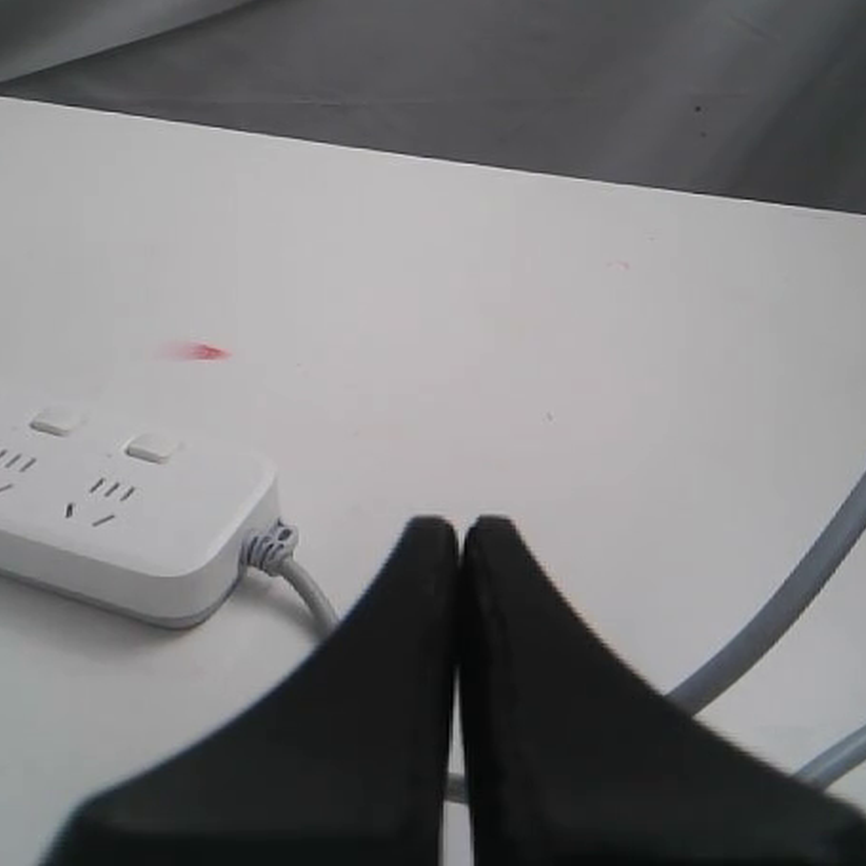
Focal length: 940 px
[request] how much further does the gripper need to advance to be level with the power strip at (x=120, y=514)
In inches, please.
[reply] 7.6
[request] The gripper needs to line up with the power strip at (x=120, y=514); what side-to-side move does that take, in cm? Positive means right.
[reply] -11.4
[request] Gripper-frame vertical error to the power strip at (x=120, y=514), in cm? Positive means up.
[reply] -9.0
